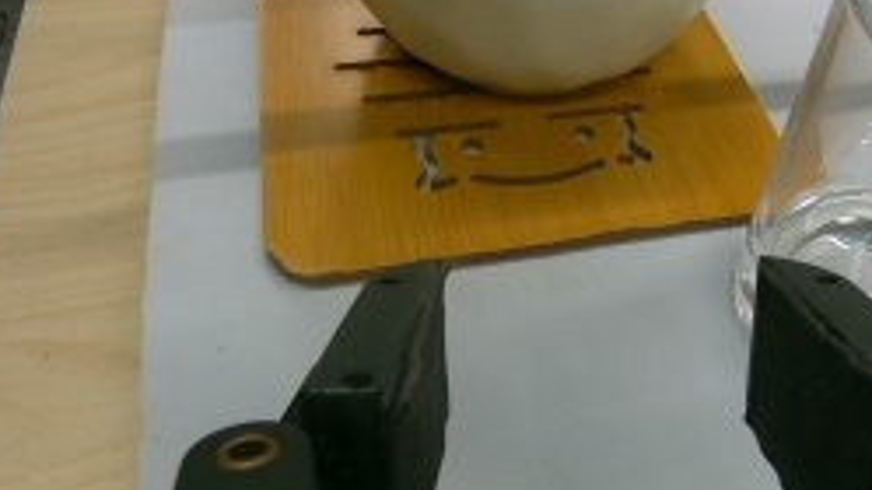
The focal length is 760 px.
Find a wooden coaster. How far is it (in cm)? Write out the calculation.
Pixel: (421, 166)
Edges: (264, 110), (751, 96)
Span in the image = sqrt((751 - 264)^2 + (110 - 96)^2) = 487 px
Actual span: about 13.9 cm
Distance from the camera = focal length * actual span / span in the image = 760 * 13.9 / 487 = 21.7 cm
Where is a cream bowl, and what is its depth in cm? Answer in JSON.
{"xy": [530, 8], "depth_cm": 16.5}
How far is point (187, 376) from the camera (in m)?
0.165
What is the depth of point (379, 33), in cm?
23.0
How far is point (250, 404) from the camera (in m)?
0.162
